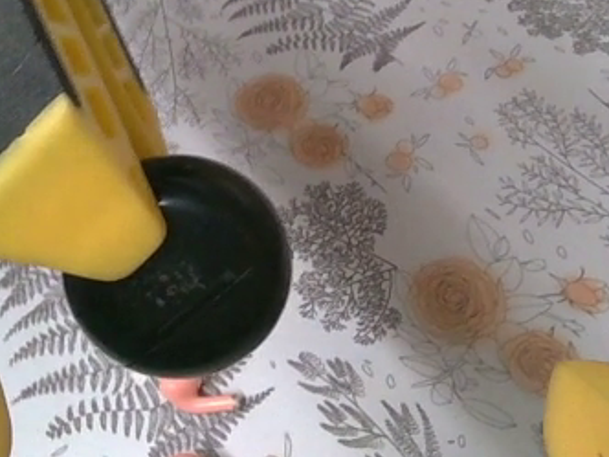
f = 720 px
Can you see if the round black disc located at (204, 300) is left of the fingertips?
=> Yes.
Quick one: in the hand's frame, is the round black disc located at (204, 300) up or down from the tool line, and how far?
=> Down by 22 millimetres.
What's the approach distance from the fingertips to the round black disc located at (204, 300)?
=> 48 millimetres.
